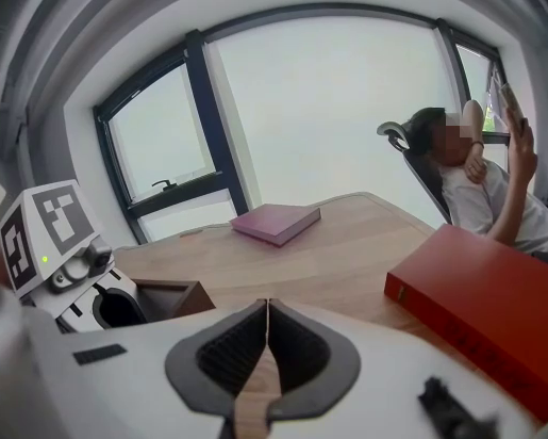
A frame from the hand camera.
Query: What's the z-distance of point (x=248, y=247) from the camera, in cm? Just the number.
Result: 38.1
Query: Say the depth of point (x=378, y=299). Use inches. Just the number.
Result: 6.6
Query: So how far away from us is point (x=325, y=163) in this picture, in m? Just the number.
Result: 0.882
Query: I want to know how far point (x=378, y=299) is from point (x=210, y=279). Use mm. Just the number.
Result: 289
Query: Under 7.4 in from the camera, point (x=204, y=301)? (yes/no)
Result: Yes
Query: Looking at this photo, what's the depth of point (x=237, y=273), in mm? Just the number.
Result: 296
